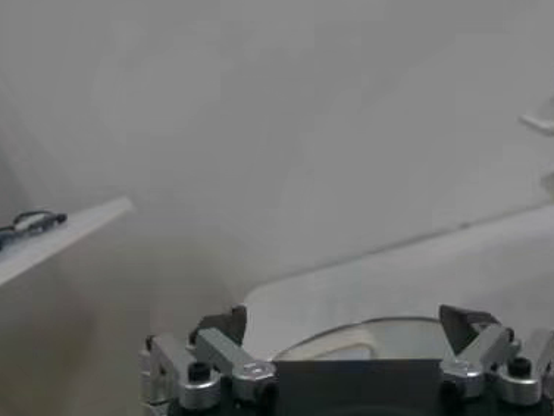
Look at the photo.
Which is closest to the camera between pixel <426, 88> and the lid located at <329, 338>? The lid located at <329, 338>.
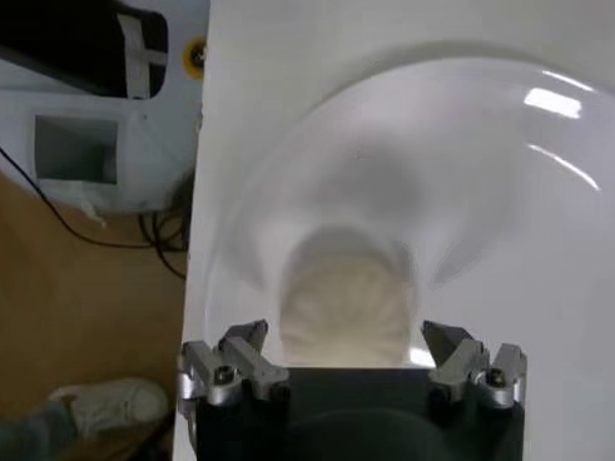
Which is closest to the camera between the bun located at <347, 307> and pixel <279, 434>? Pixel <279, 434>.
